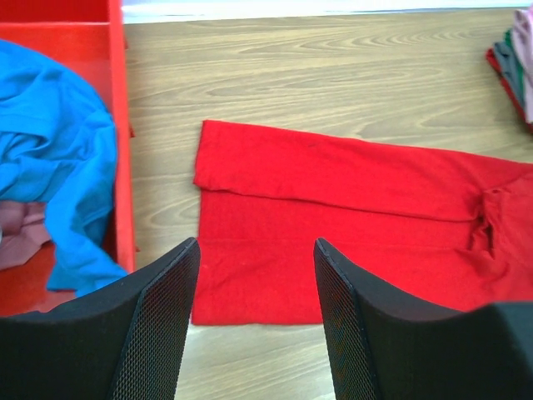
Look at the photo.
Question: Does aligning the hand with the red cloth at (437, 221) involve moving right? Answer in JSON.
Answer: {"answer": true}

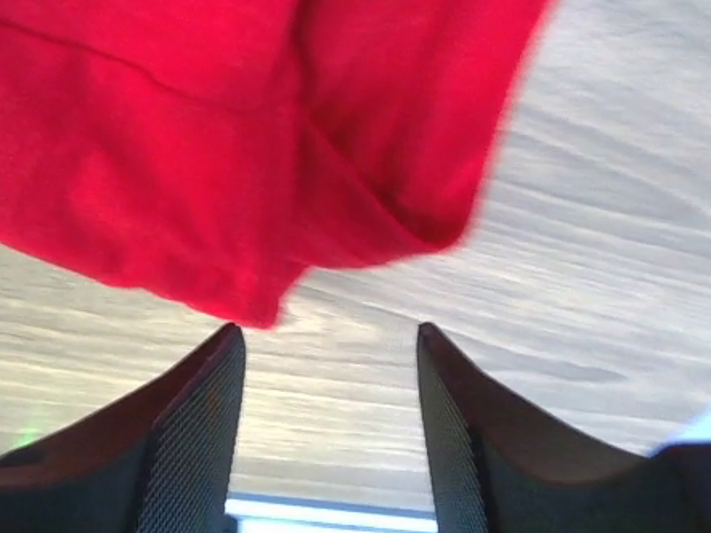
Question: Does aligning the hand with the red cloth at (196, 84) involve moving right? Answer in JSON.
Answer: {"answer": false}

